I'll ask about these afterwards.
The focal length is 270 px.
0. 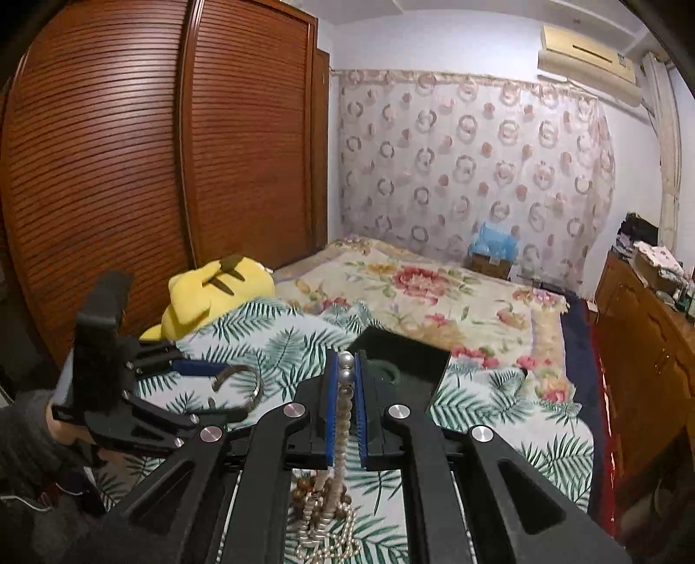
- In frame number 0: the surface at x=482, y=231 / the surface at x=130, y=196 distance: 84 inches
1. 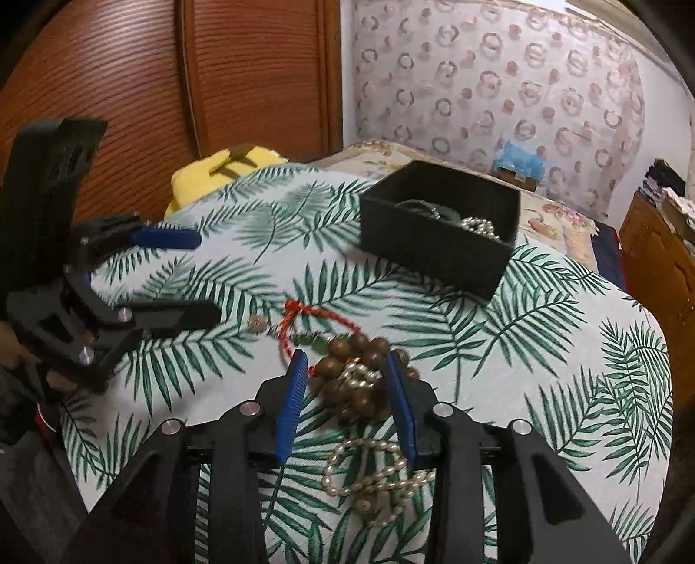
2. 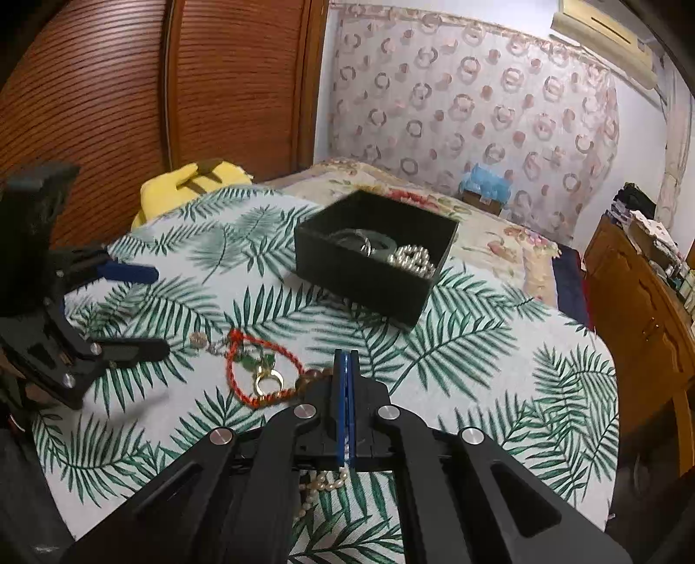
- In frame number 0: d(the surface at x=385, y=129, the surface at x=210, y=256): 68 inches
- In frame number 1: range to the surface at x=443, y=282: 8 inches
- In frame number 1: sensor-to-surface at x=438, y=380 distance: 6 inches
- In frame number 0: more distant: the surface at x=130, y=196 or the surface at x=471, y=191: The surface at x=471, y=191
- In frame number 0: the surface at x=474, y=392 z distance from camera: 13 inches
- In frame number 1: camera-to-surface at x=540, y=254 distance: 9 inches
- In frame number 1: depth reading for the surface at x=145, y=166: 24 inches
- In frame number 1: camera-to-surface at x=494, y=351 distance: 7 inches
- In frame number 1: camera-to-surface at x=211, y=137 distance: 29 inches
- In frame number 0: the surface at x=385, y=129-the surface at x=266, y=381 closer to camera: The surface at x=266, y=381
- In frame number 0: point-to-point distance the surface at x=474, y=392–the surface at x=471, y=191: 73 inches
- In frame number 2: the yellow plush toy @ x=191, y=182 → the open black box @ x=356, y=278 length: 26 inches
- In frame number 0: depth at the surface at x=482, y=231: 72 inches
